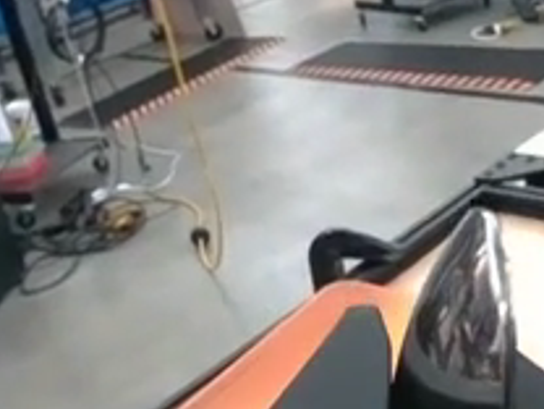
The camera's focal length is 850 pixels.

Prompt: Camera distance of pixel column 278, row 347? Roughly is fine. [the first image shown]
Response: roughly 53 cm

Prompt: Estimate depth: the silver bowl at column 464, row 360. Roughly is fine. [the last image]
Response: roughly 8 cm

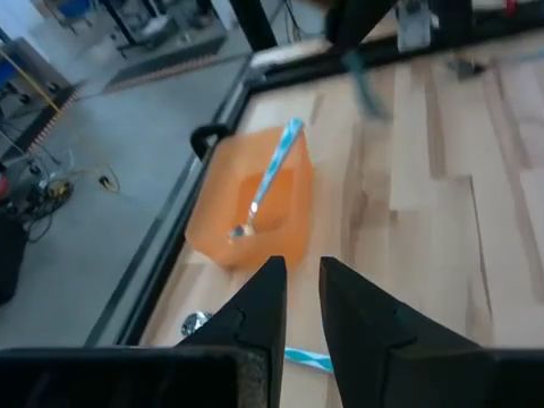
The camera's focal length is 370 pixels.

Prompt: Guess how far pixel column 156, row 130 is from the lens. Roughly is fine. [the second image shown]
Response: roughly 281 cm

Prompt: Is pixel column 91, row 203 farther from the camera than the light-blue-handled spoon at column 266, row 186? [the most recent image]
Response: yes

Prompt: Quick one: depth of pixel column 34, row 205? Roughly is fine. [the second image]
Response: roughly 262 cm

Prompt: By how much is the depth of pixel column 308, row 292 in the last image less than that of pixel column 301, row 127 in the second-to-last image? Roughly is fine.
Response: 324 cm

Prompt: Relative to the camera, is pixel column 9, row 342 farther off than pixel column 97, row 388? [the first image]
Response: yes

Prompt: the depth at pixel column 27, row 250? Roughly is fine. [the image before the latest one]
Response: roughly 308 cm

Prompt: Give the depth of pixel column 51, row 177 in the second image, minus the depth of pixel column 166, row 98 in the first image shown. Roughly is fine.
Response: -160 cm

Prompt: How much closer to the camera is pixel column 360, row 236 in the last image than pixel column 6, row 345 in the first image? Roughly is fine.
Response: 210 cm

